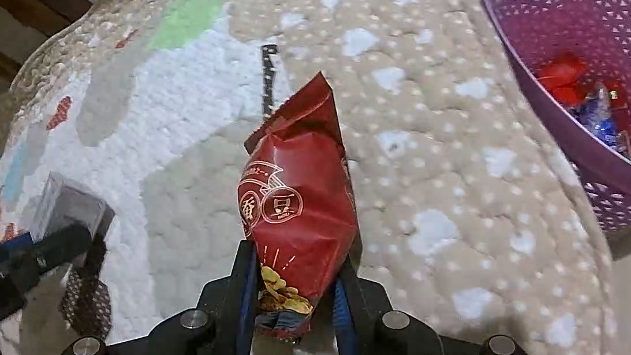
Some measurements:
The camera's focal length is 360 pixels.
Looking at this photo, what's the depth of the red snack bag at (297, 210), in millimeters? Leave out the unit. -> 101
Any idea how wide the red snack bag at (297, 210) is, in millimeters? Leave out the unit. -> 35
